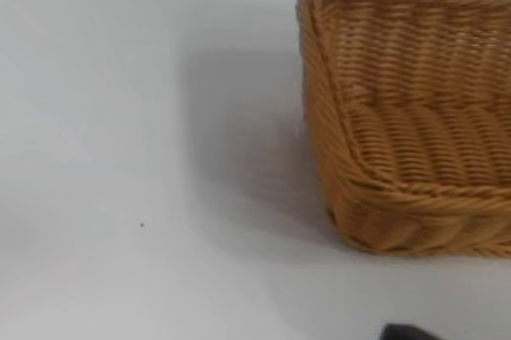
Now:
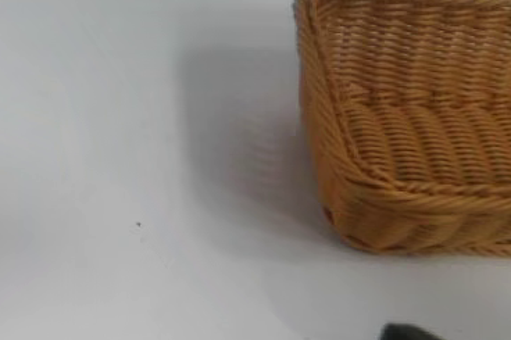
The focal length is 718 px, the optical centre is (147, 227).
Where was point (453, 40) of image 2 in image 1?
[457, 41]
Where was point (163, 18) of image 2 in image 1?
[166, 19]
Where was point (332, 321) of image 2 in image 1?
[334, 322]
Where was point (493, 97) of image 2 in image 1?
[496, 98]
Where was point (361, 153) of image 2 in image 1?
[364, 154]
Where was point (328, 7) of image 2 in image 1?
[331, 8]
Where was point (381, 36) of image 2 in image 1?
[384, 38]
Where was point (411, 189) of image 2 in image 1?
[414, 190]
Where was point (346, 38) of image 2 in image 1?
[349, 39]
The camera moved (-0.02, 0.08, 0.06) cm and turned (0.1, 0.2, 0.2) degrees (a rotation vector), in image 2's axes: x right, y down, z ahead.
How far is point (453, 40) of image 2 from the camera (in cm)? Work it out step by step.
Match in image 1: (457, 41)
Lens distortion: small
With the camera's turn undone = (457, 41) rotated by (-0.1, -0.2, -0.2) degrees = (453, 42)
Shift in y = 42 − 40 = 2 px, too small to triangulate
Depth ≈ 51.5 cm
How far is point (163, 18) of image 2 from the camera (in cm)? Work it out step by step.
Match in image 1: (166, 19)
Lens distortion: small
With the camera's turn undone = (166, 19) rotated by (-0.1, -0.2, -0.2) degrees = (163, 20)
Shift in y = 20 − 18 = 2 px, too small to triangulate
Depth ≈ 59.8 cm
